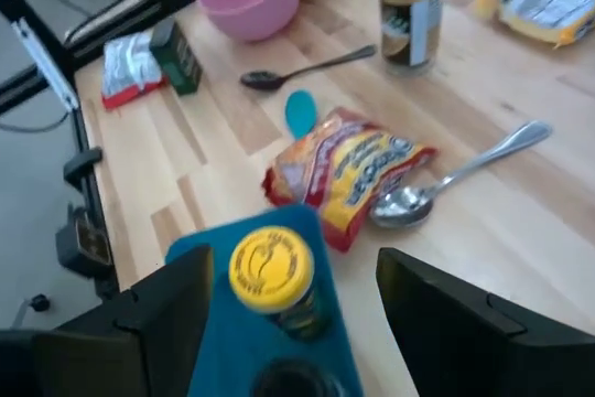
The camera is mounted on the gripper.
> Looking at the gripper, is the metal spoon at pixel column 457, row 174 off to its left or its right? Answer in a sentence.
With respect to the fingers, the metal spoon at pixel column 457, row 174 is located on the right.
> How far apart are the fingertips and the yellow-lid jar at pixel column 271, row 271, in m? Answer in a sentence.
The separation between the fingertips and the yellow-lid jar at pixel column 271, row 271 measures 0.096 m.
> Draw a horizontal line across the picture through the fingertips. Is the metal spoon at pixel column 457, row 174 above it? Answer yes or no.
Yes.
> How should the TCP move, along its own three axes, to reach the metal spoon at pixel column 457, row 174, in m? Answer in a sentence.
The fingertips will meet the metal spoon at pixel column 457, row 174 after a gripper-frame move of 0.163 m to the right, 0.035 m down and 0.212 m forward.
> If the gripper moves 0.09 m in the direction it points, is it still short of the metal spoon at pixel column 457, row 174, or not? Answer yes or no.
yes
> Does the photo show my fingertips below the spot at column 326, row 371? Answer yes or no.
No.
